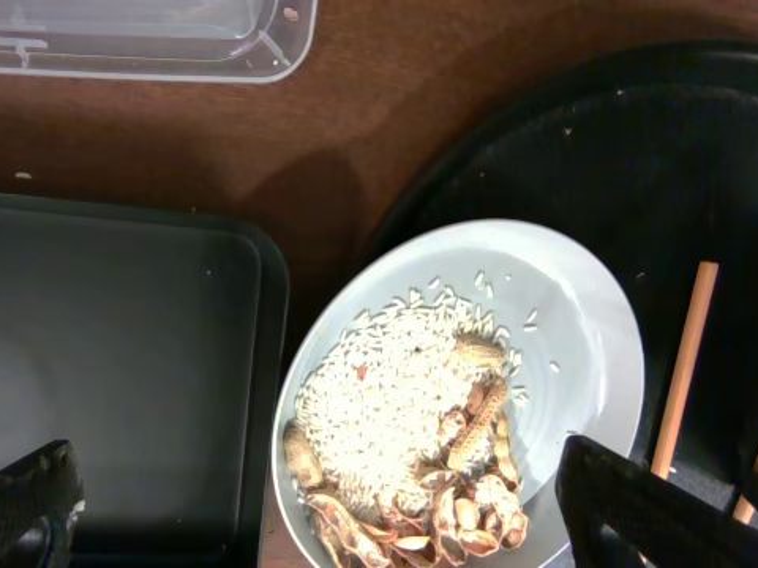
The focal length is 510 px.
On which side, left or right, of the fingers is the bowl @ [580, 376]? right
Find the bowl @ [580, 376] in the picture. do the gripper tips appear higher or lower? lower
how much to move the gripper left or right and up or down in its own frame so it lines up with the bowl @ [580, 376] right: 132 millimeters, then down: 83 millimeters
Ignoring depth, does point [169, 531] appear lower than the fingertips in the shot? yes
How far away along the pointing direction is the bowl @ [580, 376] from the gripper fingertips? about 142 millimeters
